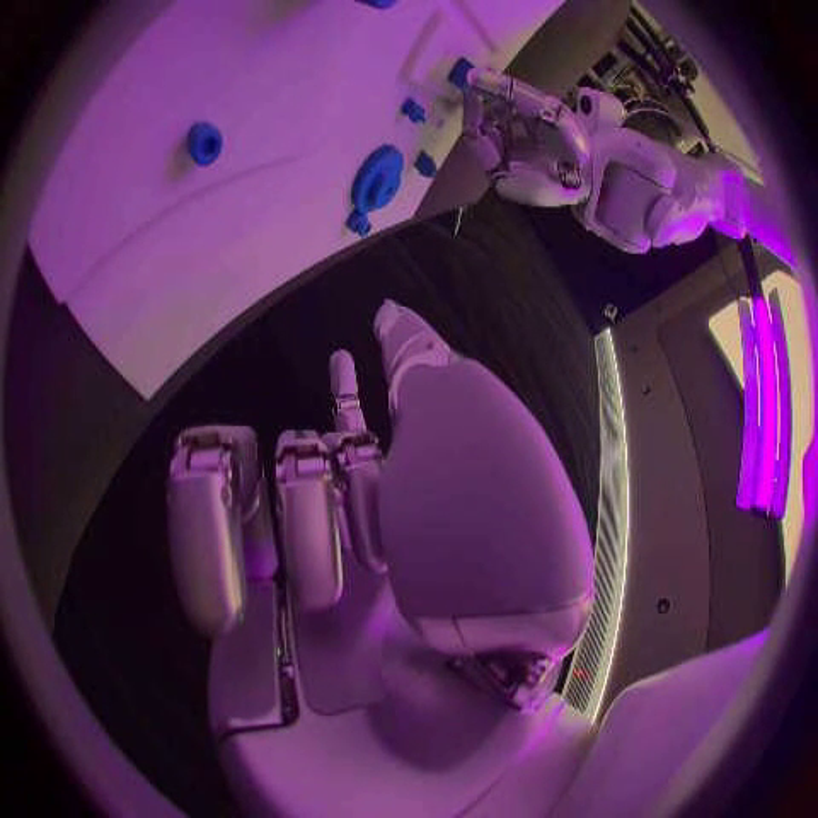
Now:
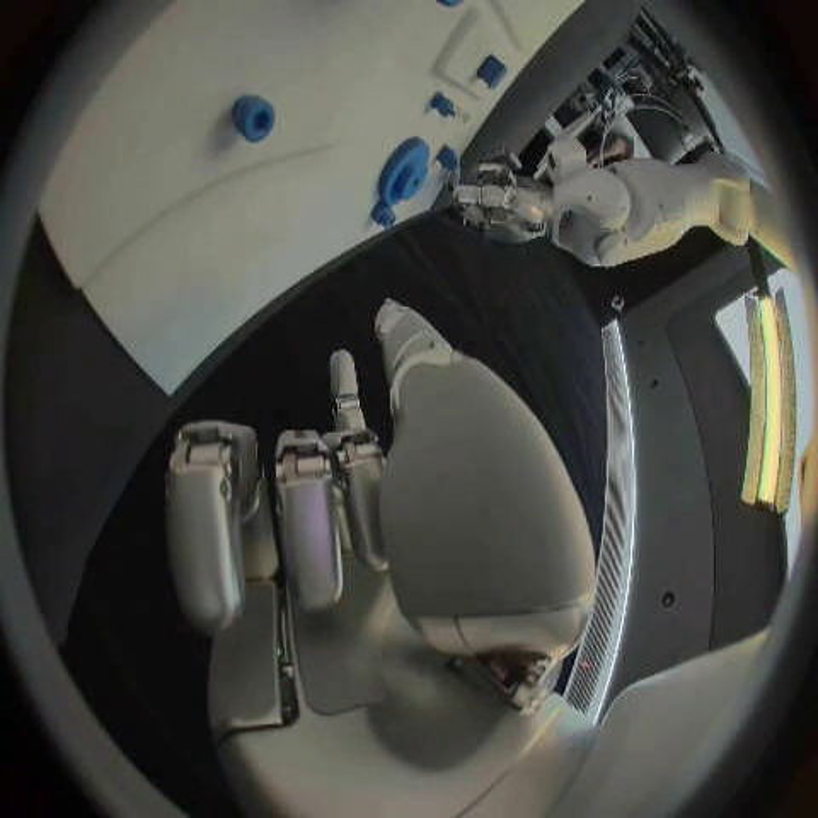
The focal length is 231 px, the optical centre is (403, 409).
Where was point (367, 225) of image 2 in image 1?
[342, 234]
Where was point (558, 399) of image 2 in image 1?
[549, 407]
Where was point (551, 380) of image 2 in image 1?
[542, 388]
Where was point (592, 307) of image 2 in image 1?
[584, 315]
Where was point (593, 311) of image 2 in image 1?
[586, 319]
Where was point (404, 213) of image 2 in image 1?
[382, 223]
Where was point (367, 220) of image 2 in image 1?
[342, 229]
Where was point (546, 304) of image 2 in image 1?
[538, 312]
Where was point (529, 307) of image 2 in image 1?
[520, 315]
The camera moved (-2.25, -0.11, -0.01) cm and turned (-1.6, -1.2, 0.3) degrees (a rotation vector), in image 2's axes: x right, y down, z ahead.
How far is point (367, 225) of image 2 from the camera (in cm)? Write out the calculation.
Same point in image 1: (342, 234)
Lens distortion: too large to triangulate
Depth by eye ~ 22.4 cm
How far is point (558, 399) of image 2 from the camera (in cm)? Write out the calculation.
Same point in image 1: (549, 407)
Lens distortion: too large to triangulate
Depth by eye ~ 109.7 cm
